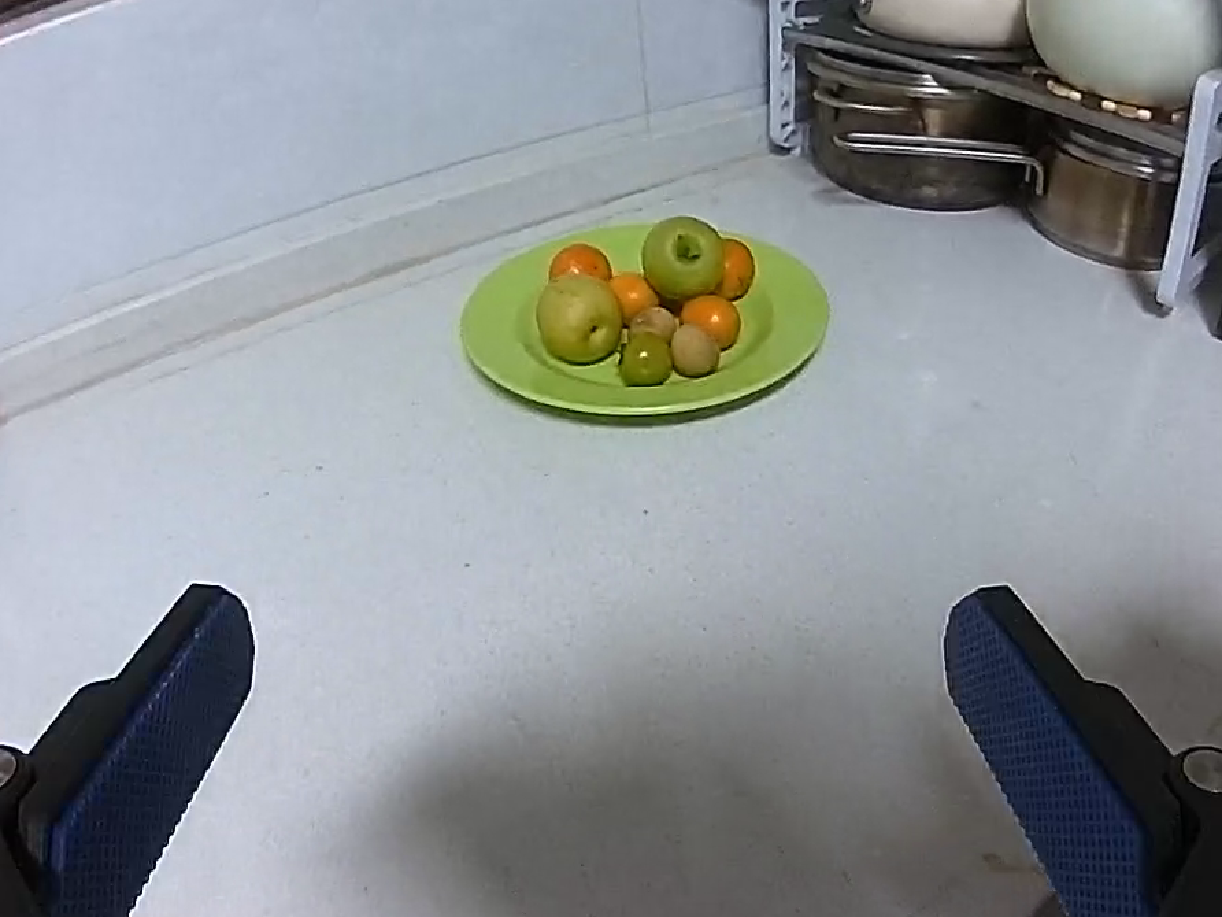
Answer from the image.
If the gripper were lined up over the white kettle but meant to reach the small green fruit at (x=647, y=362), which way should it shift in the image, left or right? left
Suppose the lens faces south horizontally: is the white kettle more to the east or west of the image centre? west
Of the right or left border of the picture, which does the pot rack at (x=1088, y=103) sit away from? left
